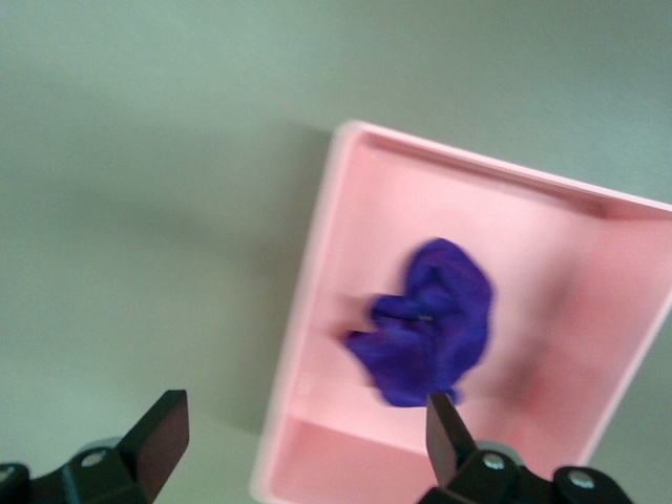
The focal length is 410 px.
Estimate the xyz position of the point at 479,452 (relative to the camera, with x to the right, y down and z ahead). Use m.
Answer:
(0.039, 0.055, 0.111)

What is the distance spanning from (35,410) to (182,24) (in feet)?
1.504

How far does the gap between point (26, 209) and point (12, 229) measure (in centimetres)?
3.0

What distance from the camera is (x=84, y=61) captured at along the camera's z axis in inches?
14.01

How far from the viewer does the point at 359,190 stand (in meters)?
0.359

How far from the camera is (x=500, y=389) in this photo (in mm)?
403

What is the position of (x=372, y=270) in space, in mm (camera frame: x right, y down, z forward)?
(31, 16, 381)

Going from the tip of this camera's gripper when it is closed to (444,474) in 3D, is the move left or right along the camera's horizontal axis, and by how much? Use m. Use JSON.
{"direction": "right", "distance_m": 0.043}

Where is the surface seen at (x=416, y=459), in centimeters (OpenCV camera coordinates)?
(8.1, 21.5, 42.1)

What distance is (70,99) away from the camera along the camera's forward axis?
366 mm

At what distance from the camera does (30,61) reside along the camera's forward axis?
1.182ft

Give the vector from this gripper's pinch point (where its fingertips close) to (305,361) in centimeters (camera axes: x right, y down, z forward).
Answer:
(-2.3, 5.0, 25.0)

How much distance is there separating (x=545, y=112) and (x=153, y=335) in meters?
0.429

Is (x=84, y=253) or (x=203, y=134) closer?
(x=203, y=134)

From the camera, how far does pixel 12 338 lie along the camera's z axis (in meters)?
0.447

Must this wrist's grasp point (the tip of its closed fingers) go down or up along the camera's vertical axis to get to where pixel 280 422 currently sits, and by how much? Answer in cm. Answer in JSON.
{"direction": "down", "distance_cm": 8.0}

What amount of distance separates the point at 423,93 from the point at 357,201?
0.105 meters

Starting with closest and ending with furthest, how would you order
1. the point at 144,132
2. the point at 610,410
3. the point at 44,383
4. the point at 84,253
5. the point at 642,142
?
1. the point at 610,410
2. the point at 642,142
3. the point at 144,132
4. the point at 84,253
5. the point at 44,383

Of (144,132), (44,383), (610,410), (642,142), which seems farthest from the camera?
(44,383)

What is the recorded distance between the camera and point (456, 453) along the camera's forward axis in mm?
113

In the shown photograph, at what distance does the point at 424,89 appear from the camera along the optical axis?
1.102 ft

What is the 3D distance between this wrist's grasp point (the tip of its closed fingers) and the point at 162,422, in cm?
5.8

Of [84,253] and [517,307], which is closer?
[517,307]

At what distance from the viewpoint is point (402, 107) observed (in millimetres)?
341

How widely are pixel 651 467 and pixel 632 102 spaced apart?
0.360m

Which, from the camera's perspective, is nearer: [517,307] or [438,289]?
[438,289]

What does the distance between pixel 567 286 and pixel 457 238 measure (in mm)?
110
